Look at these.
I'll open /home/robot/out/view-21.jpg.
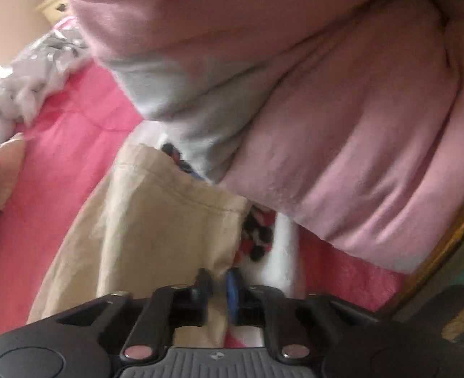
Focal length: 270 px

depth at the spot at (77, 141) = 245 millimetres
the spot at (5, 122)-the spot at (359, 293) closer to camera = The spot at (359, 293)
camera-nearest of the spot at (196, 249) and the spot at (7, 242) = The spot at (196, 249)
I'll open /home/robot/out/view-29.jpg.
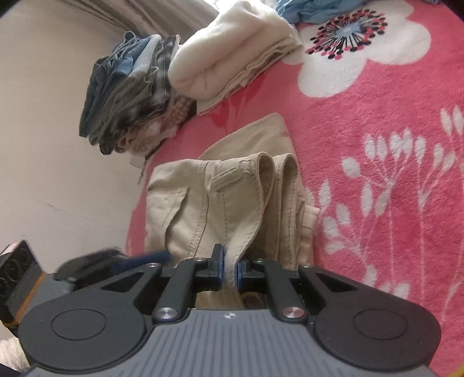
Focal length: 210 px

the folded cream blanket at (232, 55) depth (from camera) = 282 millimetres
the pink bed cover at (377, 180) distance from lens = 131 millimetres
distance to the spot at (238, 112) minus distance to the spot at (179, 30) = -903 millimetres
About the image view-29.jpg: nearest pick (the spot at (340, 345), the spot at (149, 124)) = The spot at (340, 345)
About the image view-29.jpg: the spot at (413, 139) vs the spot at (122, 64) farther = The spot at (122, 64)
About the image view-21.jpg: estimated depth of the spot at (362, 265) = 127 millimetres
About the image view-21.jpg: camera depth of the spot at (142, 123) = 224 millimetres
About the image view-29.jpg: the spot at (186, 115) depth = 415 millimetres
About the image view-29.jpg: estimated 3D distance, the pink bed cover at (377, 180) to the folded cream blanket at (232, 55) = 277 millimetres
